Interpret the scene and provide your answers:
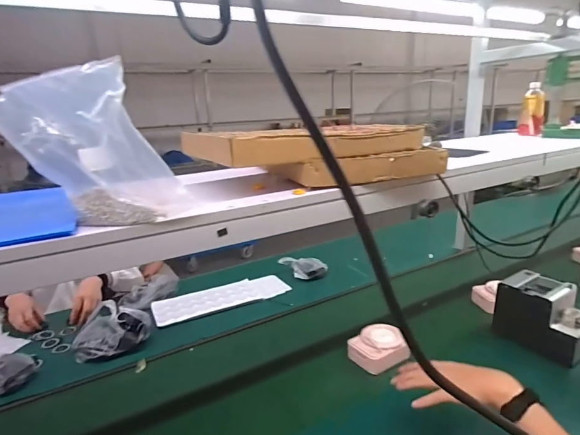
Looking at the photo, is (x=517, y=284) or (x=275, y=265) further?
(x=275, y=265)

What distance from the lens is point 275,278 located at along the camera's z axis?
52.66 inches

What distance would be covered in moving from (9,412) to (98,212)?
2.101 feet

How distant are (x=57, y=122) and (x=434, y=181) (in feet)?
2.12

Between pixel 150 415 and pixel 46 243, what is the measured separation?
1.711 feet

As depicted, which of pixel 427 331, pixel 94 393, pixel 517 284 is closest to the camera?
pixel 94 393

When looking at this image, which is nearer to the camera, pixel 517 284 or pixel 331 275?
pixel 517 284

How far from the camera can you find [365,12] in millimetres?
1318

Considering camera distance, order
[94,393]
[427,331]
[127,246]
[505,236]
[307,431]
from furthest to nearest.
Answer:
[505,236], [427,331], [94,393], [307,431], [127,246]

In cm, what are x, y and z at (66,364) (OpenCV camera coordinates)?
(-55.3, 36.5, 92.0)

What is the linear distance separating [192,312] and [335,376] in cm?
48.1

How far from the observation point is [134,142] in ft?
1.46

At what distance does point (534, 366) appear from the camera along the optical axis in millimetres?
886

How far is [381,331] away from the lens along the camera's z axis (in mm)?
944

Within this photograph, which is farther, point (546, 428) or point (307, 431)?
point (307, 431)

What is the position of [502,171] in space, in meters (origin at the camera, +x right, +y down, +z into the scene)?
(0.547, -0.119, 0.981)

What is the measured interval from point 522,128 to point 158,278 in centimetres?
137.9

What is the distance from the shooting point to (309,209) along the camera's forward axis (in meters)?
0.64

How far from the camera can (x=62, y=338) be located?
103.3 cm

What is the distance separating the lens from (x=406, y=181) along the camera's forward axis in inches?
27.57

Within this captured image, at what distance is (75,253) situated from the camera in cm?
45.3

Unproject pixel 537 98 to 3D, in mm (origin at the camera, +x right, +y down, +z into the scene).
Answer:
(852, -409, 1313)

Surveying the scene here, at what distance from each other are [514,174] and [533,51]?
0.54 m
